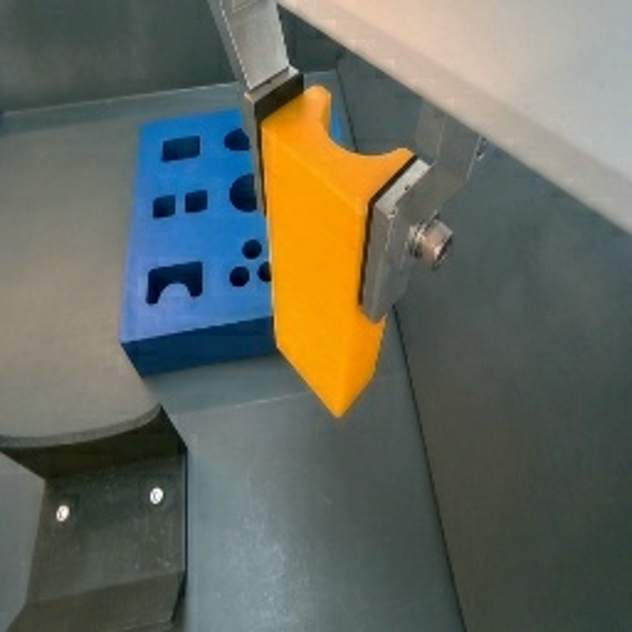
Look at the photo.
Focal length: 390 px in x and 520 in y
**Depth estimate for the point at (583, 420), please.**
24.8cm

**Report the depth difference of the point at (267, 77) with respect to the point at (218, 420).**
-22.7cm

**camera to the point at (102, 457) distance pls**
30.9cm

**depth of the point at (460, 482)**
30.1cm

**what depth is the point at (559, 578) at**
24.0cm

